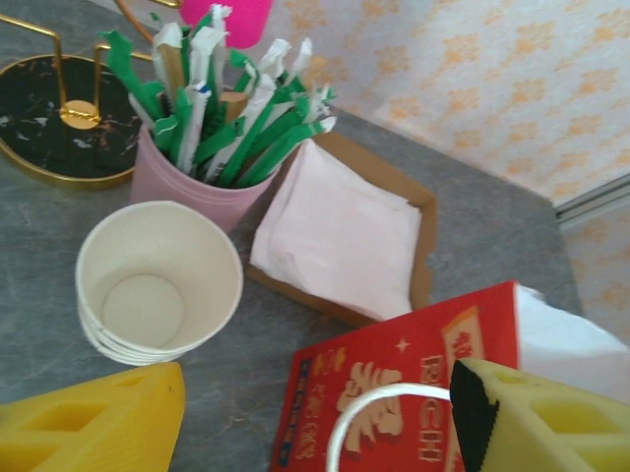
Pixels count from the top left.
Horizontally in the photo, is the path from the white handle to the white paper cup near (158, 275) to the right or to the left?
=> Left.
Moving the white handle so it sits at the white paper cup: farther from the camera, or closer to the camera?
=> Farther.
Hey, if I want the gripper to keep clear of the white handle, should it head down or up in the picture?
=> Up.
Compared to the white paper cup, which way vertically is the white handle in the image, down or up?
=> Down.
